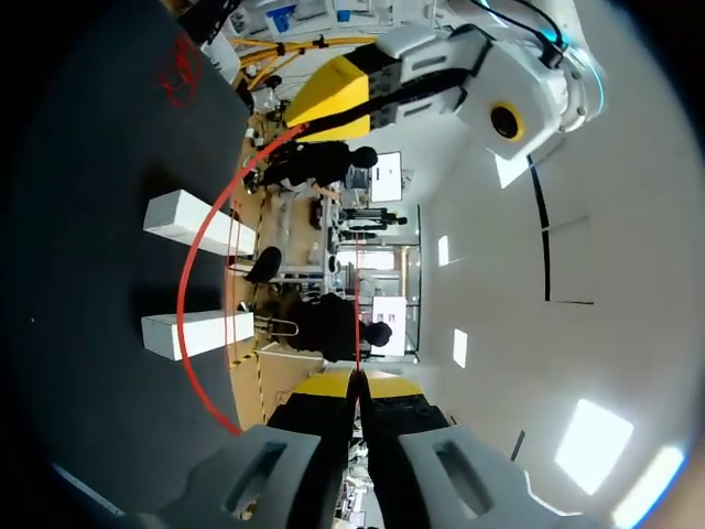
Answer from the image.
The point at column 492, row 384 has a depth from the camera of 2.2 meters.
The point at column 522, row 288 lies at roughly 1.9 meters from the camera.
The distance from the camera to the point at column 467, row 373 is 3.0 meters.
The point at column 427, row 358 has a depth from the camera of 5.1 meters.
